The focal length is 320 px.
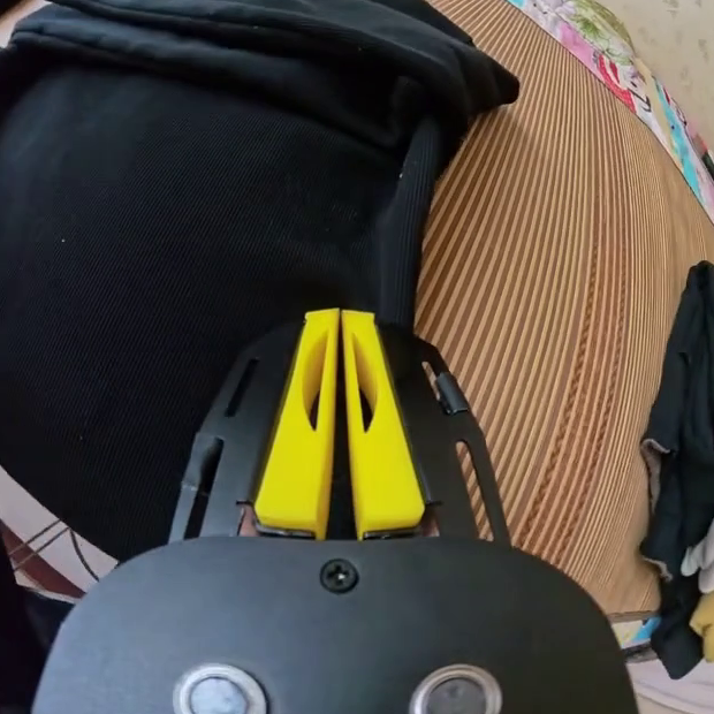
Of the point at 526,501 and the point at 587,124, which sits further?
the point at 587,124

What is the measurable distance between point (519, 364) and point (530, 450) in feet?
0.22

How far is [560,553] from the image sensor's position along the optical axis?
220 millimetres

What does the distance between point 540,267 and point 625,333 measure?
0.14 meters

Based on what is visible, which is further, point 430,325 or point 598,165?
point 598,165

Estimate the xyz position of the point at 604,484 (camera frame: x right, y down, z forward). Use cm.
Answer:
(22.9, 12.3, 24.1)

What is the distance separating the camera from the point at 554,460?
0.23m

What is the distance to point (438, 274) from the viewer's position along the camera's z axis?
0.724 ft

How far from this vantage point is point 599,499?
0.24 metres

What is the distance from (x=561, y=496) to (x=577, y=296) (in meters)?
0.17

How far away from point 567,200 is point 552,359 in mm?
180

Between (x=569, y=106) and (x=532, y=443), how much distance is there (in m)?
0.47

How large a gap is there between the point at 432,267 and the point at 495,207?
9.4 centimetres

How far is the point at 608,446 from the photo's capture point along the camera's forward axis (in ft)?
0.81

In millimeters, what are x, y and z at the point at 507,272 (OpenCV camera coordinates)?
(121, -65, 238)

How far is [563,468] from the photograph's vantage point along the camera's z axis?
9.03 inches

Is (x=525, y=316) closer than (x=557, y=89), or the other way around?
(x=525, y=316)

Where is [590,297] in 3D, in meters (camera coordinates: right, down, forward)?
(0.225, -0.051, 0.263)

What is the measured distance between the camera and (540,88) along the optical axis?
311 mm

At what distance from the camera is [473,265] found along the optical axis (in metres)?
0.23

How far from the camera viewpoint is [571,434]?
23.5cm
